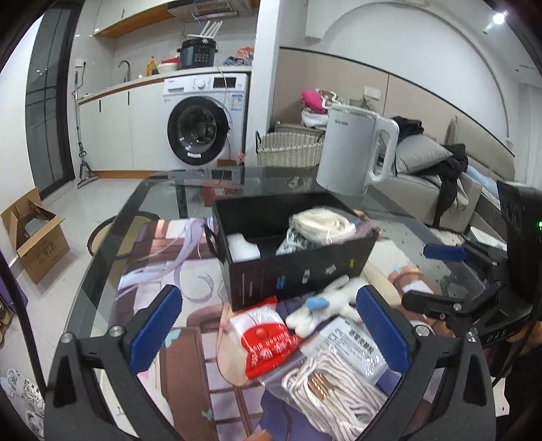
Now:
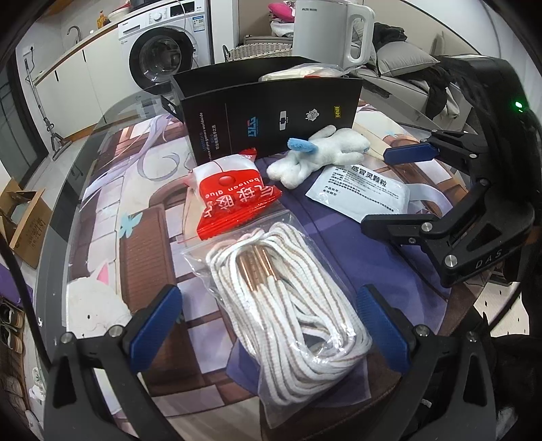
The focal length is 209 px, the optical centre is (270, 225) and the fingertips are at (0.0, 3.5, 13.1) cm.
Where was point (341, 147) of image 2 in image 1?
[348, 300]
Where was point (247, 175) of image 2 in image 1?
[277, 329]
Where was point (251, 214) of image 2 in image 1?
[282, 359]
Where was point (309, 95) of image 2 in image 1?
[330, 255]
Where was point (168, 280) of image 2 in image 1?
[203, 390]
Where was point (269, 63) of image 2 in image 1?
[299, 198]
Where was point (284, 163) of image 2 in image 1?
[300, 314]
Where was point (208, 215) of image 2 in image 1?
[255, 365]
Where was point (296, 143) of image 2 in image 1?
[312, 304]
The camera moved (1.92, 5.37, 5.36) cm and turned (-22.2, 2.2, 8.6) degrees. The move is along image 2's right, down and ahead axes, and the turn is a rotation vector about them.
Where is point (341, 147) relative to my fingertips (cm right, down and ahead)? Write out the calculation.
In image 1: (348, 300)
Lens distortion: too large to triangulate
Estimated depth: about 17.2 cm
Right of the camera: about 6.5 cm
Down from the camera: about -7.1 cm
Offset = (right, down, depth) - fingertips = (6.5, -7.1, 17.2) - (0.0, 3.5, 13.1) = (6.5, -10.6, 4.1) cm
Between the fingers? no
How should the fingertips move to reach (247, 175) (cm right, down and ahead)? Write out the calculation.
In image 1: (277, 329)
Lens distortion: too large to triangulate
Estimated depth: about 14.0 cm
Right of the camera: about -1.6 cm
Down from the camera: about -3.5 cm
Offset = (right, down, depth) - fingertips = (-1.6, -3.5, 14.0) - (0.0, 3.5, 13.1) = (-1.6, -7.0, 0.9) cm
Between the fingers? no
